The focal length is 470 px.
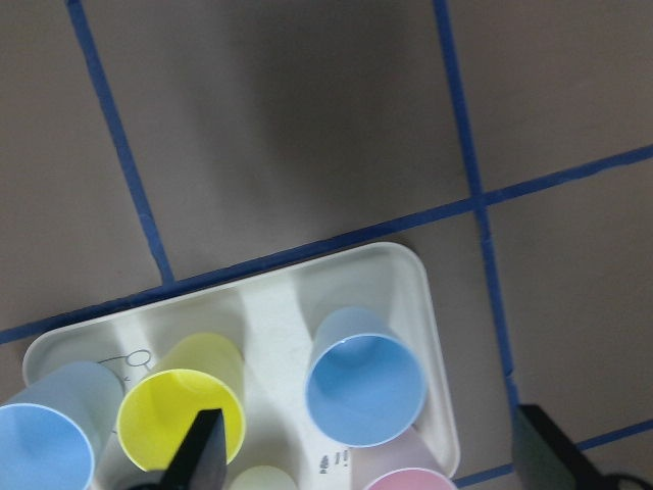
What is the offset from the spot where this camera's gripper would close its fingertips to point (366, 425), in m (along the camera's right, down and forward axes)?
(0.012, 0.058, 0.147)

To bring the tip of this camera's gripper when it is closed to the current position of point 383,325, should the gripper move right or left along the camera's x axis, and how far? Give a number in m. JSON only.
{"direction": "right", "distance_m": 0.027}

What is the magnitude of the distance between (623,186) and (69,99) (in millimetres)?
418

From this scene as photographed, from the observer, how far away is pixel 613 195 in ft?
1.231

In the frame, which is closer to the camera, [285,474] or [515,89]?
[515,89]

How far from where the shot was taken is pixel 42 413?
12.28 inches

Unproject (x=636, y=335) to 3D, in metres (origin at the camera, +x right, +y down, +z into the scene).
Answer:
(0.262, 0.076, 0.403)

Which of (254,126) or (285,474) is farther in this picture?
(285,474)

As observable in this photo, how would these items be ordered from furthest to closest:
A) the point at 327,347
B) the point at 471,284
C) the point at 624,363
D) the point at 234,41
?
the point at 624,363, the point at 471,284, the point at 234,41, the point at 327,347

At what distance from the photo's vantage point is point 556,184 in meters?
0.369

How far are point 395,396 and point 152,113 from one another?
0.838ft

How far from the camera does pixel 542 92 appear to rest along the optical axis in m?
0.353

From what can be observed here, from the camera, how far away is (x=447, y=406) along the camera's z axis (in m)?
0.394

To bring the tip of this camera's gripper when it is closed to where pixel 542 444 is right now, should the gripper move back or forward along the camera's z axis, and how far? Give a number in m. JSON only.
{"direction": "back", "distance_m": 0.037}

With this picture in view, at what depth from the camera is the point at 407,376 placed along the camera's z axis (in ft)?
1.018

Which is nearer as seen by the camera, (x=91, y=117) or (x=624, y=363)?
(x=91, y=117)

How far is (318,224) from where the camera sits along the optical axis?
35.8 cm

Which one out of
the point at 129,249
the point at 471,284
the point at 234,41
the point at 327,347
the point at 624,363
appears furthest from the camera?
the point at 624,363

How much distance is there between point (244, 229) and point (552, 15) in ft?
0.896

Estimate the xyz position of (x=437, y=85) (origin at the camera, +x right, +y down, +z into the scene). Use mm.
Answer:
(78, -118, 344)

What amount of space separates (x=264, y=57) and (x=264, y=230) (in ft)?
0.400

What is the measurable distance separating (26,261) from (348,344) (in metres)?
0.244

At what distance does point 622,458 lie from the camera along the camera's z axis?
0.428 metres

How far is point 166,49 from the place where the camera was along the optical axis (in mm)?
322

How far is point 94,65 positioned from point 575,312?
0.412m

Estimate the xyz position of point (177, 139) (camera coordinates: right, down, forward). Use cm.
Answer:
(-10.8, -7.6, 33.6)

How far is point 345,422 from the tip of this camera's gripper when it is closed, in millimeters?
159
